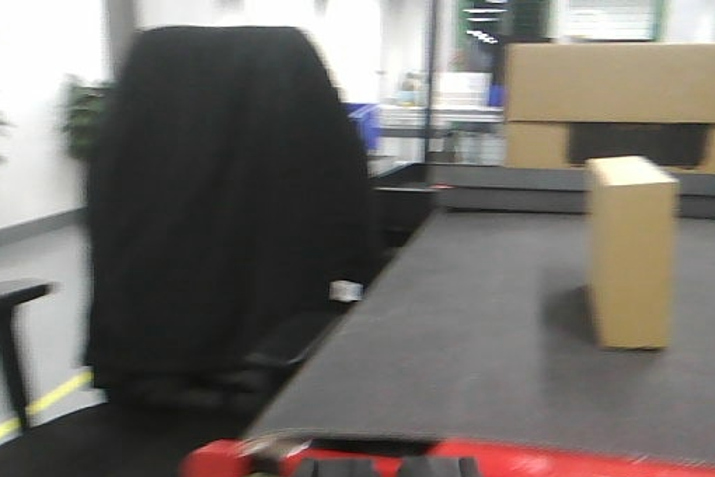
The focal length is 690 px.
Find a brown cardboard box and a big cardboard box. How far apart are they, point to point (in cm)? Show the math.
Brown cardboard box: at (632, 195), depth ≈ 54.7 cm
Big cardboard box: at (694, 105), depth ≈ 121.0 cm
Difference in the image plane ≈ 43.8 cm
Depth difference = 121.0 − 54.7 = 66.3 cm
Total distance = √(difference in the image plane² + depth difference²) = √(43.8² + 66.3²) = 79.5 cm
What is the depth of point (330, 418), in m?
0.483
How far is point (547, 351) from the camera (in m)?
0.601
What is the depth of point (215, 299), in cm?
120.7
